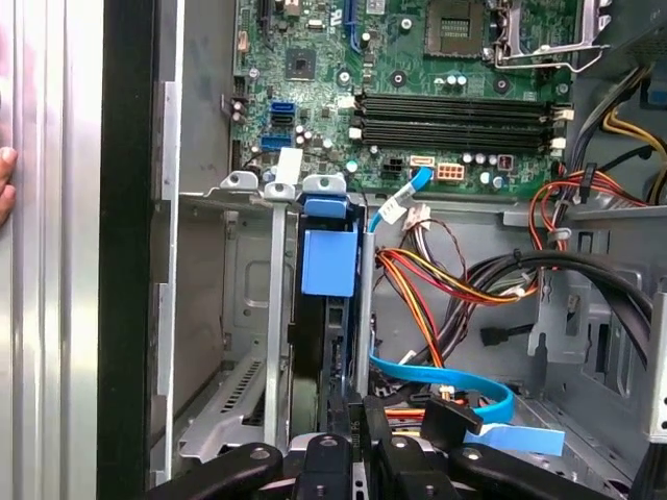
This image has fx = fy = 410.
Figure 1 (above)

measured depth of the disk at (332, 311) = 0.175 m
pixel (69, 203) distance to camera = 0.329 m
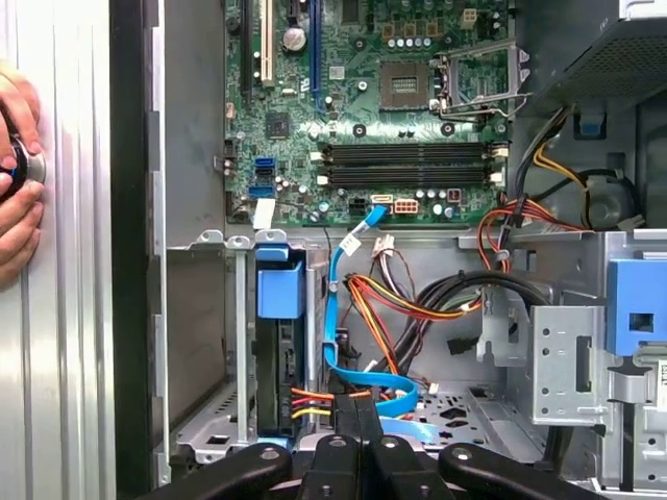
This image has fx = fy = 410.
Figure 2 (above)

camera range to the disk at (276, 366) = 0.231 m
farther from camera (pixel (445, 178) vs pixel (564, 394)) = pixel (445, 178)
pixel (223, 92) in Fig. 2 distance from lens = 0.370 m
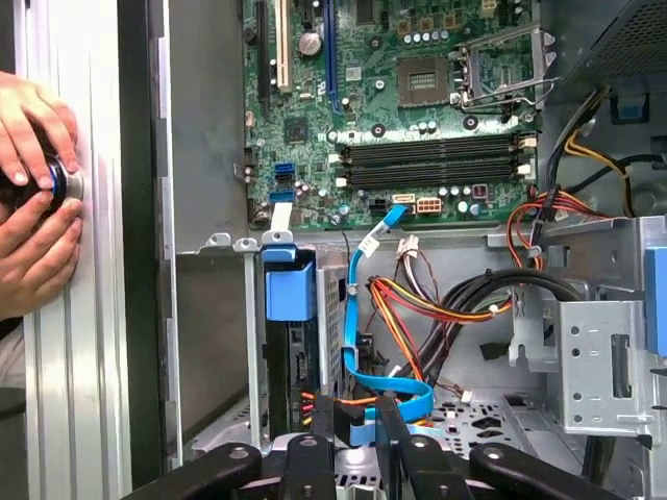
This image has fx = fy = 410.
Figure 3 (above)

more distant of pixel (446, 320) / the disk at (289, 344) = pixel (446, 320)
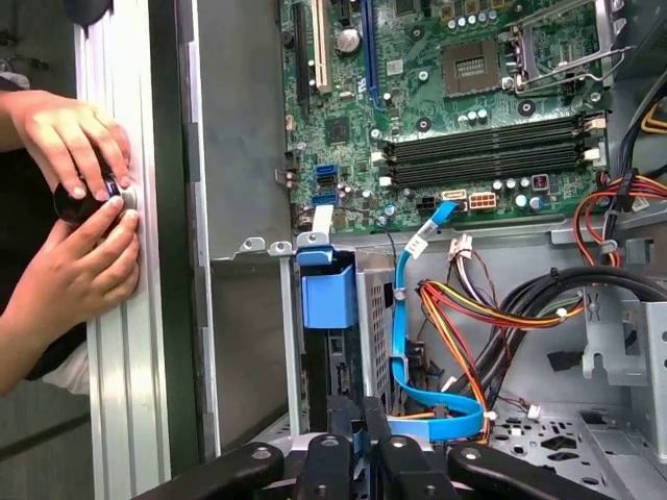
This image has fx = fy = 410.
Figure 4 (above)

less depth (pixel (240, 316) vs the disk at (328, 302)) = the disk at (328, 302)
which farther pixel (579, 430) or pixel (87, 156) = pixel (87, 156)
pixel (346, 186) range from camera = 0.342 m
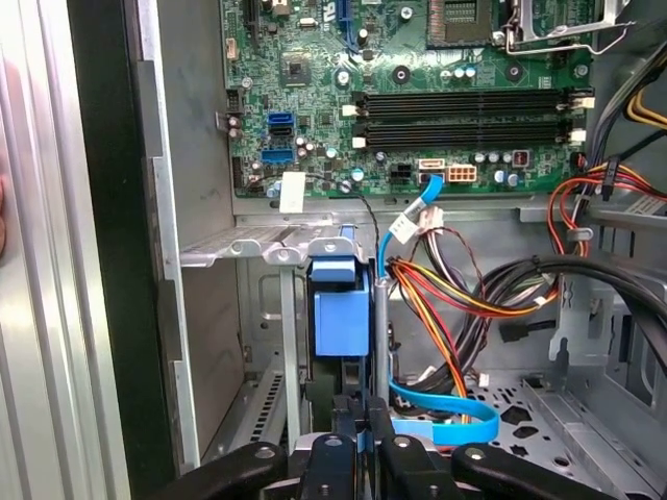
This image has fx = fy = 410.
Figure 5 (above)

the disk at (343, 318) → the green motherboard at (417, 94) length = 0.181 m
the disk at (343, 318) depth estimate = 0.163 m
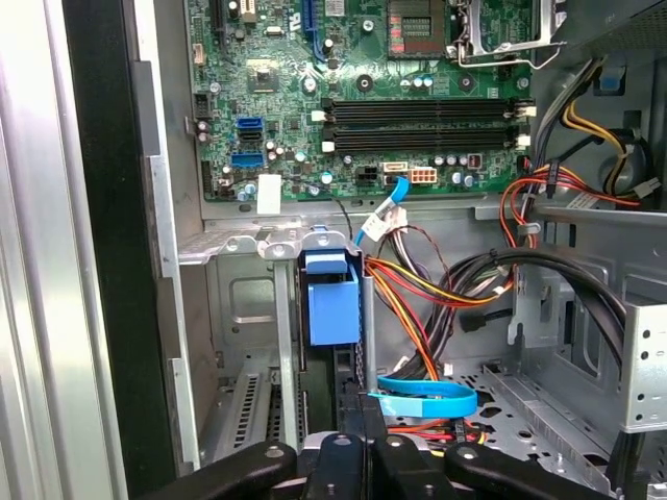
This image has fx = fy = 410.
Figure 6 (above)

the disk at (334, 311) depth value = 0.172 m
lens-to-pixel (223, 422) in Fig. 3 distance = 0.268 m
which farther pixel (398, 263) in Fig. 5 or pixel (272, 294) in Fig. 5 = pixel (272, 294) in Fig. 5
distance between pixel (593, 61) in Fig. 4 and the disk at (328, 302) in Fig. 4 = 0.246 m
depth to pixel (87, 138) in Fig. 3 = 0.427 m
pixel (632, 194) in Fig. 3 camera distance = 0.319 m
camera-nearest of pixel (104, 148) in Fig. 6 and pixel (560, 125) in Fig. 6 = pixel (104, 148) in Fig. 6
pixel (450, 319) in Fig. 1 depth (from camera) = 0.258 m
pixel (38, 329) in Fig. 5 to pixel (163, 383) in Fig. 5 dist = 0.263 m
